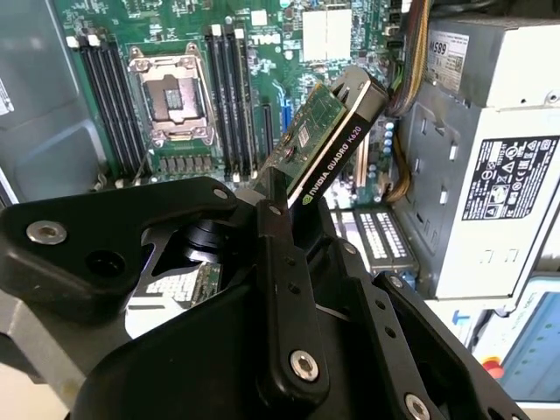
**Is pixel <80, 258> more distant from the camera than 27 mm?**
yes

**Compare the depth of pixel <377, 83> and pixel <186, 153>; which is closer to the camera?**
pixel <377, 83>

**Looking at this photo, what's the depth of the gpu at <328, 144>, in mm?**
132

**How far is the gpu at <328, 144> away from pixel <80, 258>, in mm?**
93

**Judging from the image, how far is pixel <540, 318> from pixel <377, 83>, in mm?**
561

**Compare pixel <540, 318> with pixel <297, 171>: which one is closer to the camera?**
pixel <297, 171>

